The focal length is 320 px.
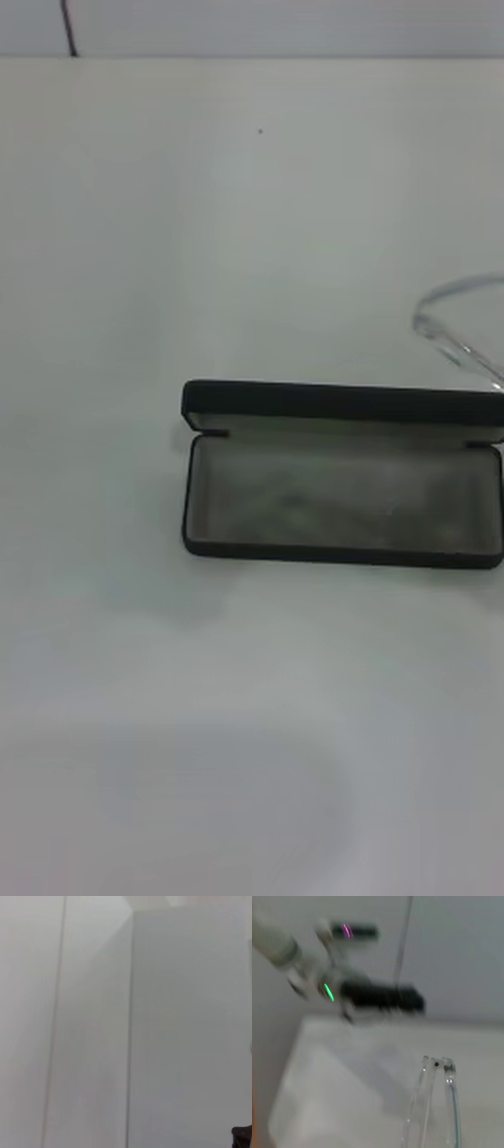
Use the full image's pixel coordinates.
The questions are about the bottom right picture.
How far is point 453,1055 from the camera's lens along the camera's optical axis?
2.252ft

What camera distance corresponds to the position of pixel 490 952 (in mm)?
815

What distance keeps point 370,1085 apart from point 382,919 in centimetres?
40.8

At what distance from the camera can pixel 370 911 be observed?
75.1 cm

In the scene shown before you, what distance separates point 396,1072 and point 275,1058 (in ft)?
1.33

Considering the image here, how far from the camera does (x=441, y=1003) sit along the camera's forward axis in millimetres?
870

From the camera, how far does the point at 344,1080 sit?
563mm

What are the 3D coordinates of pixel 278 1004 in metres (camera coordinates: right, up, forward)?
(-0.248, 0.043, 0.793)

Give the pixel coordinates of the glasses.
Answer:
(456,1107)

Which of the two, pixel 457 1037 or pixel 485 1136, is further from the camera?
pixel 457 1037

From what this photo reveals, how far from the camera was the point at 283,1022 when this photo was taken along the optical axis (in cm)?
81.4

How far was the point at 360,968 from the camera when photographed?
818mm

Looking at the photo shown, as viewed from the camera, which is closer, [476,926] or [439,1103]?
[439,1103]

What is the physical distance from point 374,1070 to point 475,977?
0.41 m

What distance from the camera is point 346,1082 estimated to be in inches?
22.02

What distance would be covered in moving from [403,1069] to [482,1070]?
0.535ft

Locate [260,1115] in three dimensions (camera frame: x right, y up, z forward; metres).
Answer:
(-0.351, -0.280, 0.958)

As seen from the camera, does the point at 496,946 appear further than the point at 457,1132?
Yes
